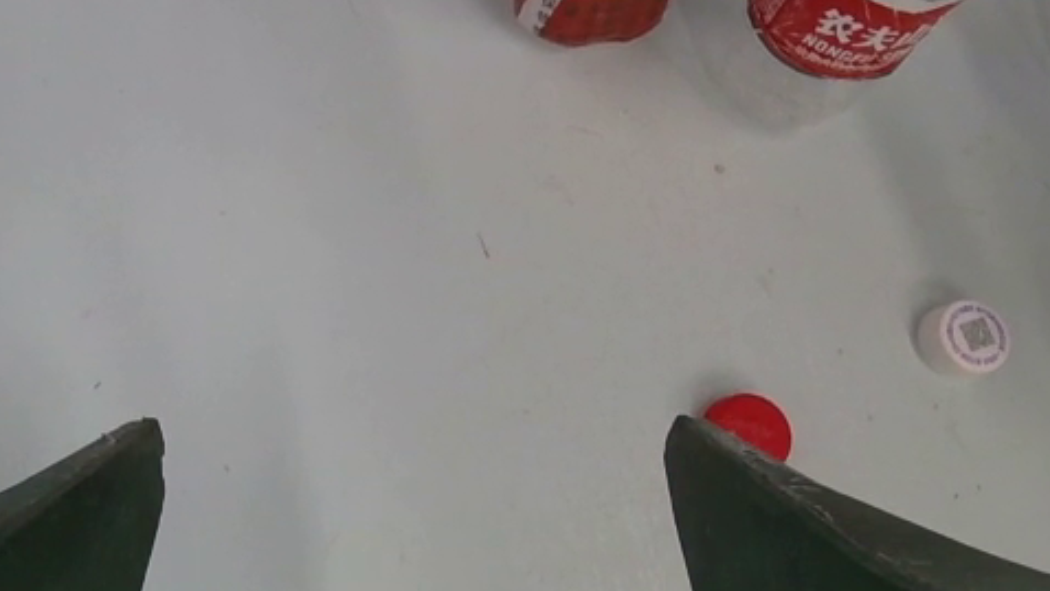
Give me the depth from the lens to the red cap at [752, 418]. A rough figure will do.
31cm
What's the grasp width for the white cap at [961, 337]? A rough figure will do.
3cm
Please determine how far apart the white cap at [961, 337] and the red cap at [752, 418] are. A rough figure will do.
9cm
